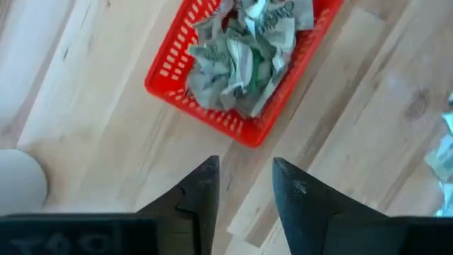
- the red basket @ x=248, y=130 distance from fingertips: 4.1 inches
